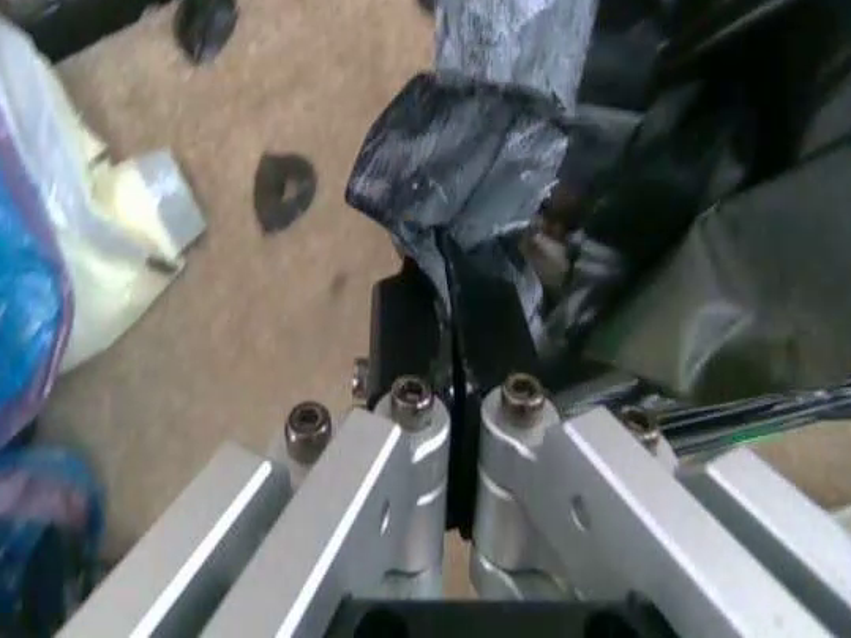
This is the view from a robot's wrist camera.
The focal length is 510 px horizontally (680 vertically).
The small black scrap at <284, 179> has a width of 58 mm.
